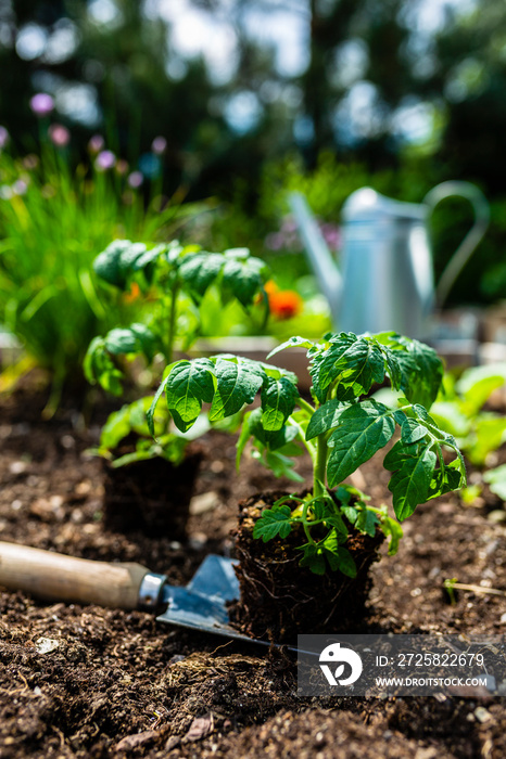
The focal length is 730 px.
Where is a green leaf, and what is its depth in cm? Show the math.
Location: (357, 438)
Endpoints: (328, 481), (382, 404)
Size in the image = √((382 − 328)² + (481 − 404)²) = 94 px
Real size ≈ 5.5 cm
Distance from the camera = focal length × real size ÷ size in the image = 730 × 5.5 ÷ 94 = 42.7 cm
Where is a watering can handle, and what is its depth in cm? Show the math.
Location: (469, 236)
Endpoints: (440, 307), (466, 182)
Size in the image = √((466 − 440)² + (307 − 182)²) = 128 px
Real size ≈ 19.0 cm
Distance from the camera = focal length × real size ÷ size in the image = 730 × 19.0 ÷ 128 = 108.4 cm
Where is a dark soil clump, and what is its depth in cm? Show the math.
Location: (293, 584)
Endpoints: (238, 565), (365, 605)
Size in the image = √((365 − 238)² + (605 − 565)²) = 133 px
Real size ≈ 9.2 cm
Distance from the camera = focal length × real size ÷ size in the image = 730 × 9.2 ÷ 133 = 50.5 cm
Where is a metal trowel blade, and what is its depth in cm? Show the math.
Location: (205, 600)
Endpoints: (184, 626), (236, 562)
Size in the image = √((236 − 184)² + (626 − 562)²) = 82 px
Real size ≈ 6.3 cm
Distance from the camera = focal length × real size ÷ size in the image = 730 × 6.3 ÷ 82 = 56.1 cm
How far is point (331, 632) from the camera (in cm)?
50.5
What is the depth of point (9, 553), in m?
0.566
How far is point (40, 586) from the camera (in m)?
0.557
